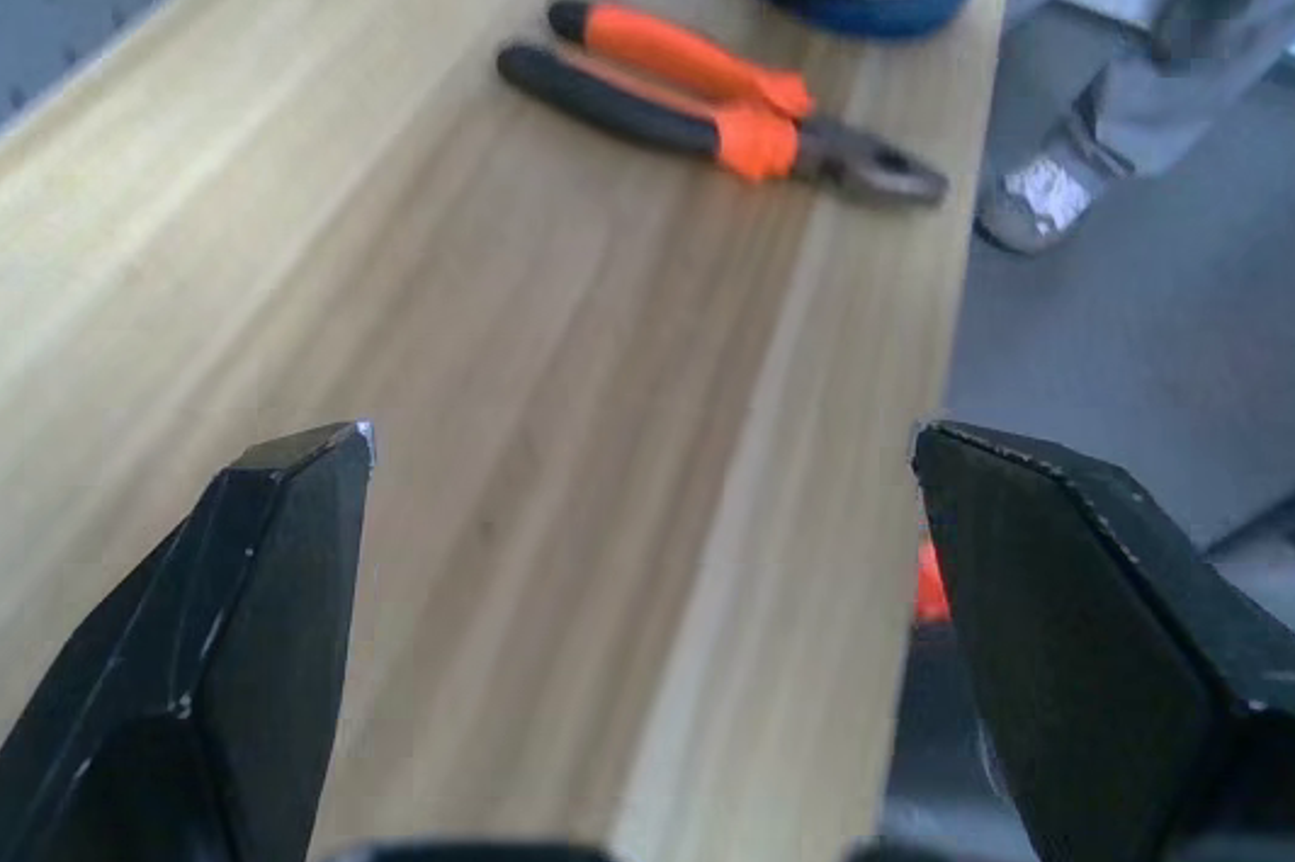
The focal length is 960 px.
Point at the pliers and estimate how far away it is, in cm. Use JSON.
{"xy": [749, 120], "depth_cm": 32.3}
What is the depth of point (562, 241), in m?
0.298
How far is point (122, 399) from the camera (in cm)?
23.9
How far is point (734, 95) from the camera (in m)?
0.339
